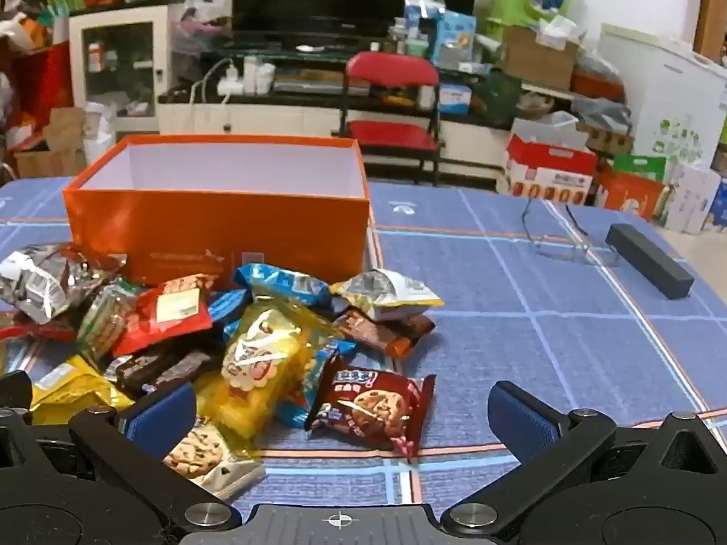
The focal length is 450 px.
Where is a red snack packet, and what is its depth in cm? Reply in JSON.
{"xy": [378, 407], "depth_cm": 29.8}
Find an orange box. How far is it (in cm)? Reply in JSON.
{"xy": [186, 205], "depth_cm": 37.4}
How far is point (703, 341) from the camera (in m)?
0.425
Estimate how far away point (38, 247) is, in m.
0.325
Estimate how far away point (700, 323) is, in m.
0.457
